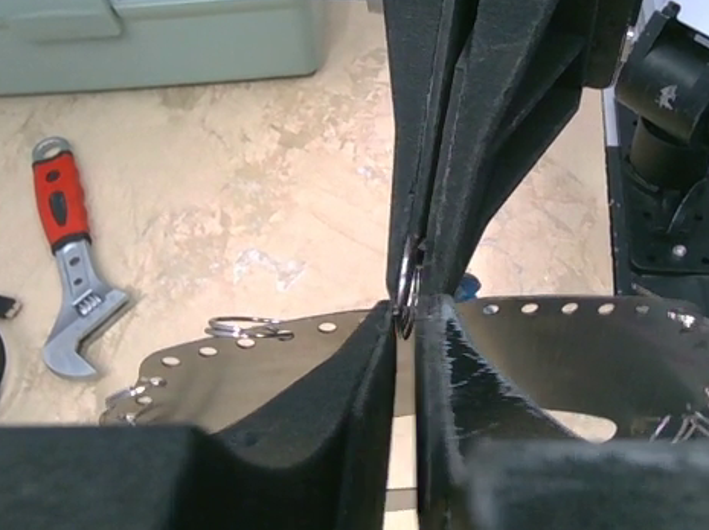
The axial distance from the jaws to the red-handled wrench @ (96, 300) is 18.4 cm.
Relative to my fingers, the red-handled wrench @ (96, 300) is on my left.
